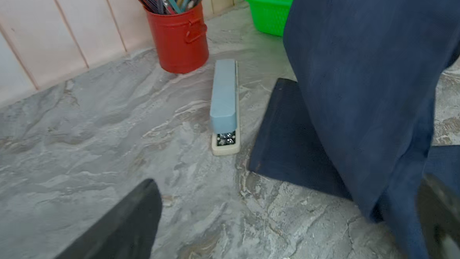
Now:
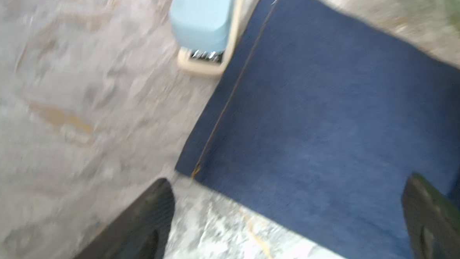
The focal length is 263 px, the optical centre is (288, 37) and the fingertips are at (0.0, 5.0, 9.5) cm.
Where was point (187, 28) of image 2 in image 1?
[218, 118]
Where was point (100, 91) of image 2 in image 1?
[172, 178]
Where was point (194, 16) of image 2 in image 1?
[221, 113]
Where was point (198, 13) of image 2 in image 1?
[222, 111]
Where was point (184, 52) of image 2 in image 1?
[214, 143]
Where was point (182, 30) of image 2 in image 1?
[216, 119]
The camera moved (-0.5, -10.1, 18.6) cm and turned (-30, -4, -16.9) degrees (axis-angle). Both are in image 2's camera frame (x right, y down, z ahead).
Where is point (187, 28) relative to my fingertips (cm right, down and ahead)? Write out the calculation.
In image 1: (218, 118)
Lens distortion: small, but non-square pixels can throw off triangulation
Estimated depth ≈ 14.9 cm
Right of the camera = (x - centre x) * depth / focal length = (187 - 288) * 14.9 / 263 = -5.7 cm
Down from the camera = (y - centre y) * depth / focal length = (28 - 37) * 14.9 / 263 = -0.5 cm
From the fingertips = (right, down, depth) - fingertips = (-5.7, -0.5, 14.9) - (0.0, 5.0, 9.5) = (-5.7, -5.5, 5.4) cm
Would closing now pinch that exact spot? no
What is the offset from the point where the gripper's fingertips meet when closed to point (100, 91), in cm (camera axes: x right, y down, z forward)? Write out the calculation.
In image 1: (172, 178)
Lens distortion: small, but non-square pixels can throw off triangulation
Estimated depth ≈ 18.3 cm
Right of the camera ≈ -13.1 cm
Down from the camera ≈ 3.5 cm
From the fingertips = (right, down, depth) - fingertips = (-13.1, 3.5, 18.3) - (0.0, 5.0, 9.5) = (-13.1, -1.5, 8.8) cm
Would closing now pinch that exact spot? no
